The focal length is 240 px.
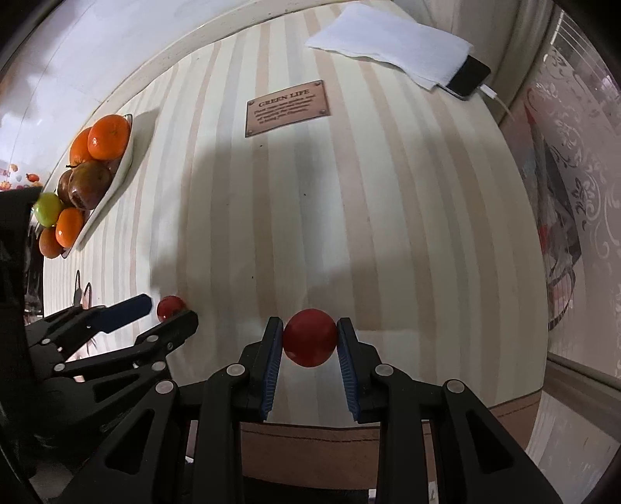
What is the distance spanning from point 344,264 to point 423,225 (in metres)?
0.060

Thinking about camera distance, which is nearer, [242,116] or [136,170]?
[242,116]

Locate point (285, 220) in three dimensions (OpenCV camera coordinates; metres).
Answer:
(-0.017, -0.032, 0.176)

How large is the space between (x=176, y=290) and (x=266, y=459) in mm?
175

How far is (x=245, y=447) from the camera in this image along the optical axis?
16.3cm

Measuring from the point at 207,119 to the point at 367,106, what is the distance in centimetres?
17.4

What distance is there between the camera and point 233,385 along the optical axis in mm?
68

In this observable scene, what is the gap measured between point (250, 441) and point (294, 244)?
0.569 ft

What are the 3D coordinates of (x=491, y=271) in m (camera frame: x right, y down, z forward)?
(0.126, 0.005, 0.131)

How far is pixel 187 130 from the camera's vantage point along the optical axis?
0.225 m

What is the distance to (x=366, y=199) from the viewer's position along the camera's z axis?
6.34 inches

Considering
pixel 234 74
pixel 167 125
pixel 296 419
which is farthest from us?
pixel 167 125

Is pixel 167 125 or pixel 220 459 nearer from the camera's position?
pixel 220 459

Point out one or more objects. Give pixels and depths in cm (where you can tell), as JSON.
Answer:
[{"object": "brown plaque", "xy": [286, 108], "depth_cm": 18.9}, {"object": "white folded napkin", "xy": [391, 50]}, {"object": "striped tablecloth", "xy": [349, 217], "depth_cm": 16.3}, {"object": "phone", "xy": [467, 79]}, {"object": "red cherry tomato", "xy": [309, 337], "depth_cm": 11.1}]

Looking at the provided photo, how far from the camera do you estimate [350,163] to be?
16.7cm

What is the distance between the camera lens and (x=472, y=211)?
0.139 m

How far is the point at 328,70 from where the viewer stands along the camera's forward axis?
0.602 ft

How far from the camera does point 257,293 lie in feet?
0.574
